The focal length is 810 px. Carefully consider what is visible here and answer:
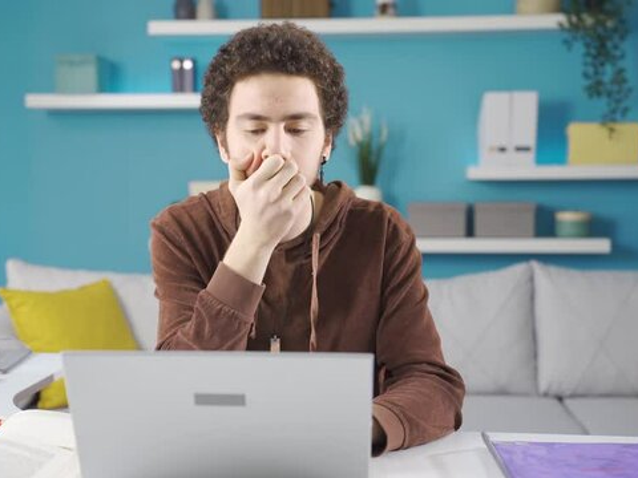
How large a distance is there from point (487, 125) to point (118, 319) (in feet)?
5.27

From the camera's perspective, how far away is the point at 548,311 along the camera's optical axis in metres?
2.75

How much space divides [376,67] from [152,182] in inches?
42.7

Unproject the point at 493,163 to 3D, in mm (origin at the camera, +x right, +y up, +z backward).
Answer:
(695, 299, -3271)

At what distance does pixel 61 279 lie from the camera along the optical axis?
281 cm

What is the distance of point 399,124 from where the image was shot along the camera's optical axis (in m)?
3.47

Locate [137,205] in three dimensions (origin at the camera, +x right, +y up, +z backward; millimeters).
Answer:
(-792, 148, -3519)

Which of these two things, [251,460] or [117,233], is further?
[117,233]

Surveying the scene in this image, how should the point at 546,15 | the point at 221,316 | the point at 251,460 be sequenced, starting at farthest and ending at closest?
the point at 546,15, the point at 221,316, the point at 251,460

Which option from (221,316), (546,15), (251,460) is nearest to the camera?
(251,460)

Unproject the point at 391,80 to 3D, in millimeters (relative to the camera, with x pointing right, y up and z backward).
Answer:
(306, 673, -3459)

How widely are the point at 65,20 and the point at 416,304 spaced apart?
2666 millimetres

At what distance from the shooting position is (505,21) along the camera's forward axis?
10.5 ft

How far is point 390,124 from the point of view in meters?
3.47

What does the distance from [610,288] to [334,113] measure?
1.69 m

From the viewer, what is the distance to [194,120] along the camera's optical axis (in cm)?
349

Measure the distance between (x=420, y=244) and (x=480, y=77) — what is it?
0.76 m

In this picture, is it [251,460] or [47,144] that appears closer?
[251,460]

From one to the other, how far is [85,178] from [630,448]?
2.88 m

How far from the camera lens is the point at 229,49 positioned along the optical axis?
1332 mm

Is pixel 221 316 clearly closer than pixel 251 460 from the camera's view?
No

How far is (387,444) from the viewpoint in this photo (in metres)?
1.02

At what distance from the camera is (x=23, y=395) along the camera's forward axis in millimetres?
1431
